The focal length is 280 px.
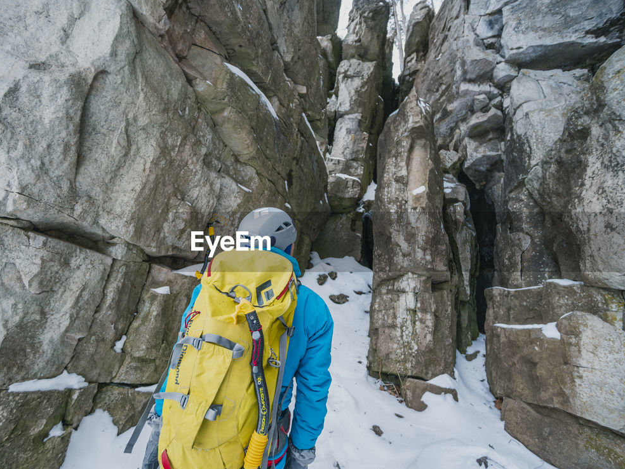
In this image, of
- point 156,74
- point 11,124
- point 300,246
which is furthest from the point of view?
point 300,246

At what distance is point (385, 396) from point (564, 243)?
14.9 feet

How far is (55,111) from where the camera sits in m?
3.15

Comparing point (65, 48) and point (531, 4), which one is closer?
point (65, 48)

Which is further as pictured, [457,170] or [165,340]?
[457,170]

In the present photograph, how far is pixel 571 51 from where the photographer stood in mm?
10329

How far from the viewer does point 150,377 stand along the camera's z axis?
164 inches

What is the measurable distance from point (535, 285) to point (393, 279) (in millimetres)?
2771

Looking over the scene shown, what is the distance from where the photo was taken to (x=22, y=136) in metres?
2.92

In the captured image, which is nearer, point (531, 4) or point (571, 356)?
point (571, 356)

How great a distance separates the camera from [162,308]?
4.41 meters

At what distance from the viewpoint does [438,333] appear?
6.48 m

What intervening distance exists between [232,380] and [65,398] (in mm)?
3428

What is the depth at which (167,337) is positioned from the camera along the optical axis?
446 cm

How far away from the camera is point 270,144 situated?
24.1ft

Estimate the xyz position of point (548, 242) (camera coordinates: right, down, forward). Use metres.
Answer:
(4.85, 0.18, 6.21)

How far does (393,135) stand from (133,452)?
8558mm

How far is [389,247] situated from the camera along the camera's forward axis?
24.6 ft

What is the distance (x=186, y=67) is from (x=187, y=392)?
5.78m

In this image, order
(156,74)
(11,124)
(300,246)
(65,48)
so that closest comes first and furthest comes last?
(11,124), (65,48), (156,74), (300,246)

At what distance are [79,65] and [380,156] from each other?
692cm

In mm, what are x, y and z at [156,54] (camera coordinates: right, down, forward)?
(-2502, -2848, 4379)

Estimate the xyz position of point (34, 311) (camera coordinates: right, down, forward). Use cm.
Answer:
(-326, 91, 304)
